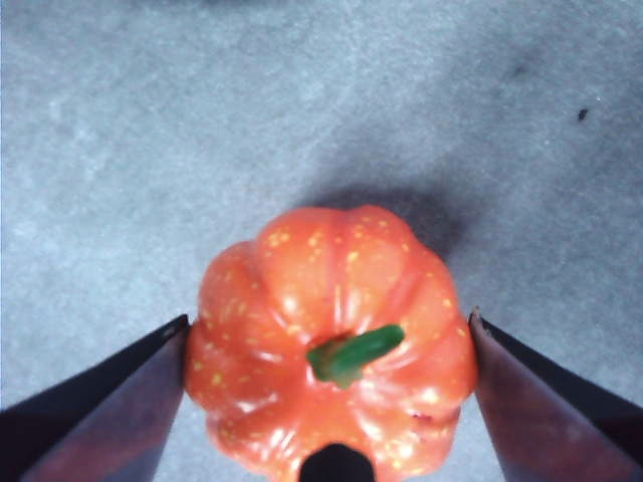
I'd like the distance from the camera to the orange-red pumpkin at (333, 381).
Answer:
3.6 inches.
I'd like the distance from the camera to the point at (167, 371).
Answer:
3.8 inches.
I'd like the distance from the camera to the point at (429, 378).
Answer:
3.8 inches.
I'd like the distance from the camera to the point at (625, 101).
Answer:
5.7 inches.
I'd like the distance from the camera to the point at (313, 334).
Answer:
3.8 inches.
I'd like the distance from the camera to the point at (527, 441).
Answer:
2.2 inches.
